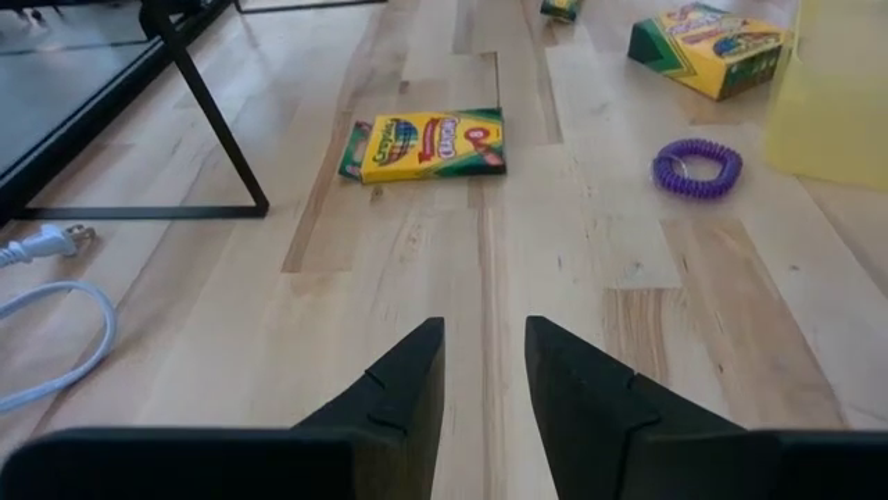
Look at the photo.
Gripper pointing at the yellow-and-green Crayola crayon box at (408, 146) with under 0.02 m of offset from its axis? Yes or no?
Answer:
No
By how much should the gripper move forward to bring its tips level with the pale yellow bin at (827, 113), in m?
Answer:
0.152 m
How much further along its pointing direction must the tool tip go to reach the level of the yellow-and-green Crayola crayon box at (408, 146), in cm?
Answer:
22.6 cm
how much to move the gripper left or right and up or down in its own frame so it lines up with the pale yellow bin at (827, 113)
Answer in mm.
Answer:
Right: 191 mm, up: 45 mm
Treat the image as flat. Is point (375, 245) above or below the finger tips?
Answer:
Above
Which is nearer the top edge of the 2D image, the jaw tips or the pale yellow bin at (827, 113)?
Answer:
The pale yellow bin at (827, 113)
